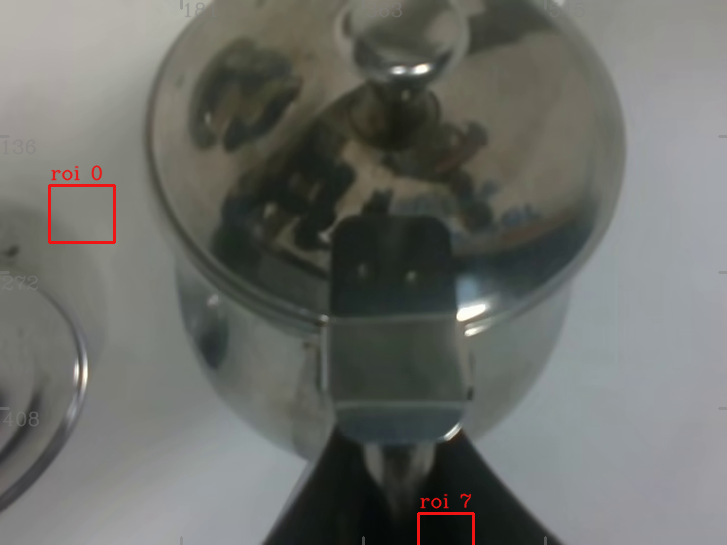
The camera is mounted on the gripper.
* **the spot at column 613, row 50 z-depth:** 0.359m.
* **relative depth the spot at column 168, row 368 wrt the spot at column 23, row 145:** 0.072m.
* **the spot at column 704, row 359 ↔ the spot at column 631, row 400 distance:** 0.036m.
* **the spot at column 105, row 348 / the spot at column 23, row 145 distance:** 0.073m.
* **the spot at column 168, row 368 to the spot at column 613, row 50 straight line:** 0.271m.
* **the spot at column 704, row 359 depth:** 0.303m.
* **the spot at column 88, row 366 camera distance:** 0.218m.
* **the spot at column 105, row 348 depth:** 0.223m.
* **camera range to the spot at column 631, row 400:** 0.314m.
